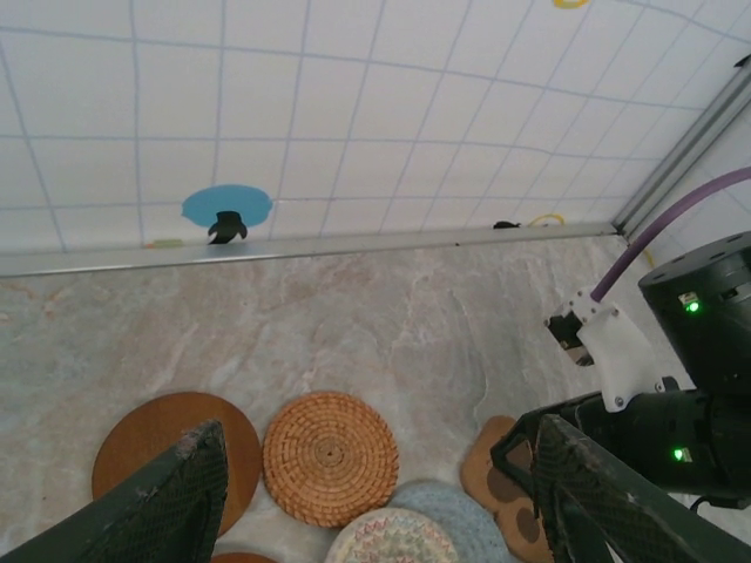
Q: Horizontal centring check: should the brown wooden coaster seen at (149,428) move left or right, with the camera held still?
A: right
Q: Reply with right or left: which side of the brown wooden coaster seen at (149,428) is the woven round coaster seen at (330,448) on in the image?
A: right
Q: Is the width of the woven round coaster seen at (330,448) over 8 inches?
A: No
